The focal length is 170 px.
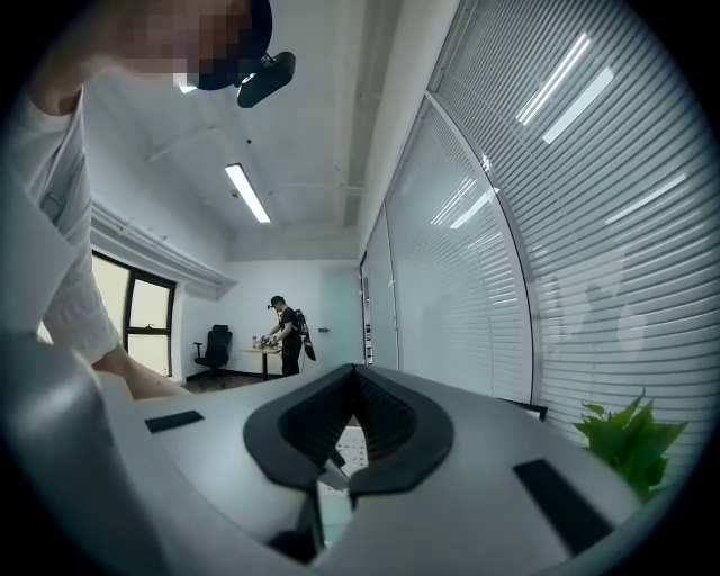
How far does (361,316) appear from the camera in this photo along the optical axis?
3462mm

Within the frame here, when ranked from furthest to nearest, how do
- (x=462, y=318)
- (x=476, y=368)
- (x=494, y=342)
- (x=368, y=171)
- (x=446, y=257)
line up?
(x=368, y=171) → (x=446, y=257) → (x=462, y=318) → (x=476, y=368) → (x=494, y=342)

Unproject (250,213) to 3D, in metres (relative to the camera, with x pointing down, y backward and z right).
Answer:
(-1.489, -3.008, -2.283)

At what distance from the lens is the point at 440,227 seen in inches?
31.58

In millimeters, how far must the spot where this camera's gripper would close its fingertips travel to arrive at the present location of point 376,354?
2287

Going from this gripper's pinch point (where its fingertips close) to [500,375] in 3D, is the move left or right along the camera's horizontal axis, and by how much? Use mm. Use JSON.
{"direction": "right", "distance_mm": 479}

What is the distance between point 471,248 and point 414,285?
552 millimetres

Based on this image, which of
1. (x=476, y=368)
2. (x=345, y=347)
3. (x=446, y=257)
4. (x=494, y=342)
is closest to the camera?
(x=494, y=342)

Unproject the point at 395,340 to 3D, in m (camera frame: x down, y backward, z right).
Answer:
(0.498, -1.471, 0.312)

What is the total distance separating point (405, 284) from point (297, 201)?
2858 mm

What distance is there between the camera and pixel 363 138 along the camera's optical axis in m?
1.939

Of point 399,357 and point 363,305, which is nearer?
point 399,357

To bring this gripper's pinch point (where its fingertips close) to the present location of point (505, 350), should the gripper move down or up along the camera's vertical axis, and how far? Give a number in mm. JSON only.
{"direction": "down", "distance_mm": 159}

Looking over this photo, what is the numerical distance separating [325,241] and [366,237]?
1375mm

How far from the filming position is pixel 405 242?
1245 millimetres

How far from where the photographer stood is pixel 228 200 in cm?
252.3

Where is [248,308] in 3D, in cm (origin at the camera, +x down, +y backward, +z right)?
(50.5, -321.2, -239.0)

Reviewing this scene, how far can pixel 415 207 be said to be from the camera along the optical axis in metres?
1.049

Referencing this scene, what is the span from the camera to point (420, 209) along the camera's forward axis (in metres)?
0.991

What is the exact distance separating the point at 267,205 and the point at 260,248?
109.2cm

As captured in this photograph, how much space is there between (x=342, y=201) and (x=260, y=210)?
148.5 centimetres

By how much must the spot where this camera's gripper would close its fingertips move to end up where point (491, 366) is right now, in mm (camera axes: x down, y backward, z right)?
(237, -380, 472)

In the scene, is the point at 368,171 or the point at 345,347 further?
the point at 345,347

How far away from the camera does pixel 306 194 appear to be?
9.373 feet

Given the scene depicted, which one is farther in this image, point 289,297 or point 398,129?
point 289,297

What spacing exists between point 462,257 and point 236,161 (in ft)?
9.391

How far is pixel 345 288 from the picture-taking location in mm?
3557
